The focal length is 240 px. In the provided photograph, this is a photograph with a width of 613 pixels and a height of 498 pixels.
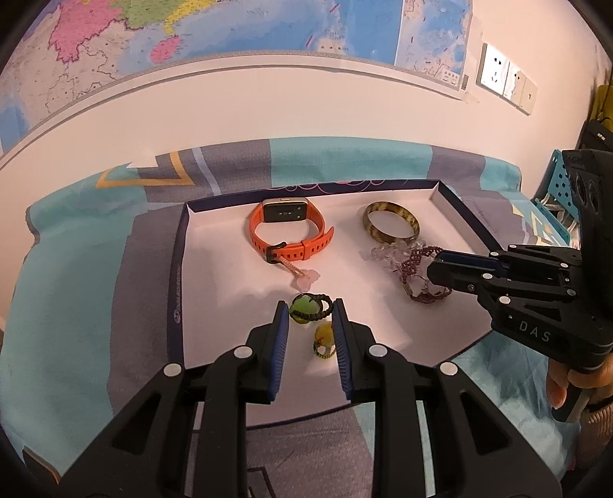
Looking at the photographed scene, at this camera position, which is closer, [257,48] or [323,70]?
[257,48]

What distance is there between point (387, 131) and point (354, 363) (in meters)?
0.32

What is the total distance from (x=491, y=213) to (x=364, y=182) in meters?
0.23

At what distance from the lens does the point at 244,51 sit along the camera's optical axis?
18.2 cm

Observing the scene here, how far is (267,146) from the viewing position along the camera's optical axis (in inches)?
10.26

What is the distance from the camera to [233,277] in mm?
177

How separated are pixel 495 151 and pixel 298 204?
483 millimetres

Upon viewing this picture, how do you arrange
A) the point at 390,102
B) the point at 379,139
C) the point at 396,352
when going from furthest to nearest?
1. the point at 379,139
2. the point at 390,102
3. the point at 396,352

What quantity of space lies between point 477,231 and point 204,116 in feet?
1.12

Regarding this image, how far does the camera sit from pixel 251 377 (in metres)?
0.07

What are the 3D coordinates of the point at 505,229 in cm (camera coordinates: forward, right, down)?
(26.2, 29.7, -2.7)

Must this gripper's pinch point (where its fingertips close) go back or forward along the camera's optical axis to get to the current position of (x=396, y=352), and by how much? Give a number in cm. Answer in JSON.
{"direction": "back", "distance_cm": 5.4}

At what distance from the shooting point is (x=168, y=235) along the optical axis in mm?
200

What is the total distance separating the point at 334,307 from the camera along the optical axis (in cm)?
11.5

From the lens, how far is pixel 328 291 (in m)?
0.18

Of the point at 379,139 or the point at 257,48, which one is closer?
the point at 257,48

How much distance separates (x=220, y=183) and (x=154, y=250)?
124mm

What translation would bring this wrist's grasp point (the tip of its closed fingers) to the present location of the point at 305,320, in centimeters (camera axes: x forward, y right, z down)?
(2.7, -0.2, 1.6)

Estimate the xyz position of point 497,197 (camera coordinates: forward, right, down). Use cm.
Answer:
(32.6, 35.1, -9.2)

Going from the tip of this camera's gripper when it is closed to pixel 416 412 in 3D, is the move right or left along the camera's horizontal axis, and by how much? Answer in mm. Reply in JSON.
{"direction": "right", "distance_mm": 30}

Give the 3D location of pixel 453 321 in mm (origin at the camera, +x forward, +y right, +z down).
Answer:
(163, 122, 63)

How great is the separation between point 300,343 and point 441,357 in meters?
0.11

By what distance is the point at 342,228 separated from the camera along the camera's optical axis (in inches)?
8.89

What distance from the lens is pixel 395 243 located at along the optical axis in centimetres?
20.5

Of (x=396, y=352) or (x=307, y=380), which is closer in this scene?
(x=396, y=352)

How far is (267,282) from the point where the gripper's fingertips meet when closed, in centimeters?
5.7

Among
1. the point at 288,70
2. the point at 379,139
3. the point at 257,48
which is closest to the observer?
the point at 257,48
